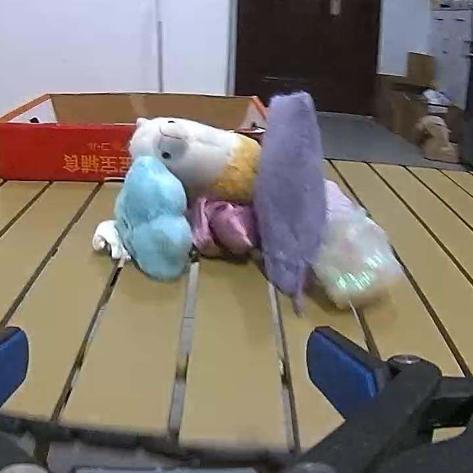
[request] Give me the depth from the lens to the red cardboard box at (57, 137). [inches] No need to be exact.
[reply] 22 in
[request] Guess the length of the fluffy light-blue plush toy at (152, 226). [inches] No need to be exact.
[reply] 4 in
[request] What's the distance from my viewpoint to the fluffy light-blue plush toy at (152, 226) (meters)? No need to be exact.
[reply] 0.36 m
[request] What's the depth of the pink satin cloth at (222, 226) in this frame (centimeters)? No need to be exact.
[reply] 39 cm
